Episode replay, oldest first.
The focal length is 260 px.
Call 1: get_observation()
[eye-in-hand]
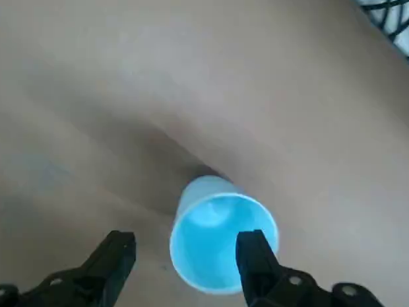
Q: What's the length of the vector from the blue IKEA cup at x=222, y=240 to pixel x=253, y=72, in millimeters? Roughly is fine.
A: About 160 millimeters.
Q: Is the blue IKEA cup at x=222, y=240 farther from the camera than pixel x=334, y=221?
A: No.
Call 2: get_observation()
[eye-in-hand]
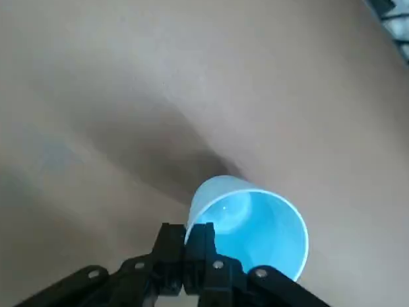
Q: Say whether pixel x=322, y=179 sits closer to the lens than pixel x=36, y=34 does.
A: No.
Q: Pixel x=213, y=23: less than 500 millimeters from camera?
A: Yes.
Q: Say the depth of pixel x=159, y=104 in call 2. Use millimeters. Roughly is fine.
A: About 229 millimeters.
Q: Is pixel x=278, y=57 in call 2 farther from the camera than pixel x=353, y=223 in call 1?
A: No.
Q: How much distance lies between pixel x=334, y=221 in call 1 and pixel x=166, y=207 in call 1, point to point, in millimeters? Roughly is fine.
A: About 188 millimeters.
